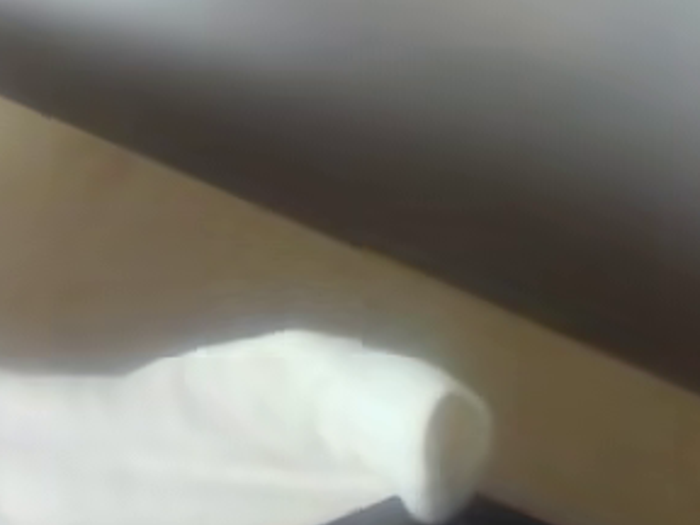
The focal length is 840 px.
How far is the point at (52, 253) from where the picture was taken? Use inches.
I'd estimate 13.4 inches.

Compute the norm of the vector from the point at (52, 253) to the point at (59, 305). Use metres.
Close to 0.026 metres.

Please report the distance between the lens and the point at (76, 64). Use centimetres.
Roughly 57.8 centimetres from the viewpoint.

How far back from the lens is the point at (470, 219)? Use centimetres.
About 47.0 centimetres.

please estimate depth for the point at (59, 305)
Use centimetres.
It's roughly 32.8 centimetres from the lens.

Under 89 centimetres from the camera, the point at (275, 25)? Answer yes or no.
Yes.

